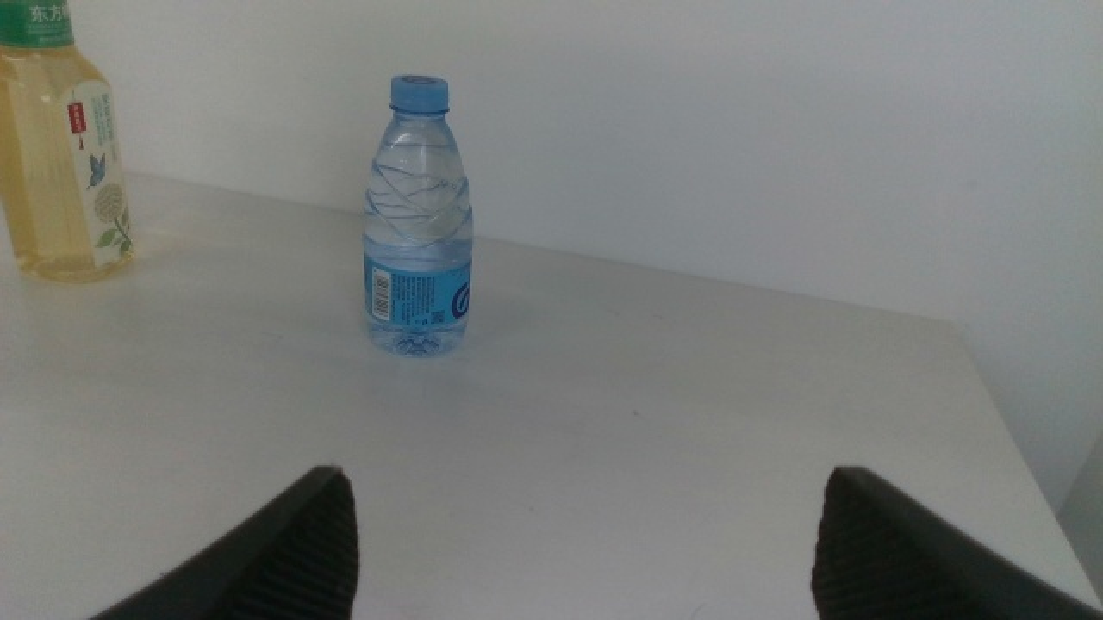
What's the actual width across the bottle at (419, 229)?
Answer:
That'd be about 60 mm.
Along whichever side is longest, how long is the bottle at (419, 229)?
Answer:
close to 164 mm
Please tell me the depth of the bottle at (419, 229) as seen from the camera.
Answer:
Around 441 mm.
